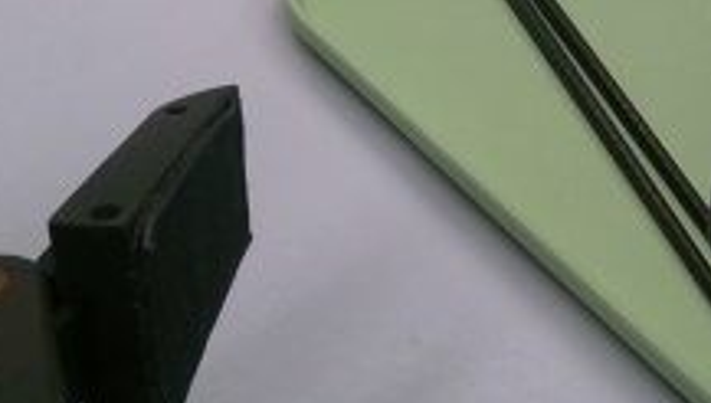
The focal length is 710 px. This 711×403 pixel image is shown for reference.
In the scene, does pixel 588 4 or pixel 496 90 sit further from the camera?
pixel 588 4

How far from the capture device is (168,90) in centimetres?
22.1

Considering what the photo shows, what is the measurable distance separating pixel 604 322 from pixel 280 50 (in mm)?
131

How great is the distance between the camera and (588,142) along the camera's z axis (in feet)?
0.732

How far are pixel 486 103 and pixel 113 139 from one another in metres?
0.114

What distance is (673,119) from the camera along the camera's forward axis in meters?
0.234

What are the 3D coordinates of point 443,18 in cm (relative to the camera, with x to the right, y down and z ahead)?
(3.2, -6.5, 24.6)

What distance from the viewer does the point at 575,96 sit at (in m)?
0.232

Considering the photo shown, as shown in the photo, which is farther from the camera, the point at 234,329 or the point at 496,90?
the point at 496,90

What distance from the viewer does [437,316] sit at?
7.46 inches

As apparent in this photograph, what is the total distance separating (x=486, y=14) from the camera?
0.821 feet

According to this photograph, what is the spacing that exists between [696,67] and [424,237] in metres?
0.131

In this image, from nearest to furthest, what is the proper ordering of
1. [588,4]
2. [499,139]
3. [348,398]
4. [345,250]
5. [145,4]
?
[348,398]
[345,250]
[499,139]
[145,4]
[588,4]

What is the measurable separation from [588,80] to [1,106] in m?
0.185

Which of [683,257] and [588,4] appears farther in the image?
[588,4]

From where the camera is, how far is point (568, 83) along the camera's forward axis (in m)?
0.234

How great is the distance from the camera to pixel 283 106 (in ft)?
0.728

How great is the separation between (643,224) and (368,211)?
82mm

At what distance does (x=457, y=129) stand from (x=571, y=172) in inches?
1.48

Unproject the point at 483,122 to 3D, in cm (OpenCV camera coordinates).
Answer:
(4.1, -2.5, 22.1)

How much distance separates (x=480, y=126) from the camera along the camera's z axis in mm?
221

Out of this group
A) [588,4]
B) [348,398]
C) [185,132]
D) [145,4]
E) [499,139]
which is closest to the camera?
[185,132]

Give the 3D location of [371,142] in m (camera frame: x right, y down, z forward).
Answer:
(0.005, -0.018, 0.218)
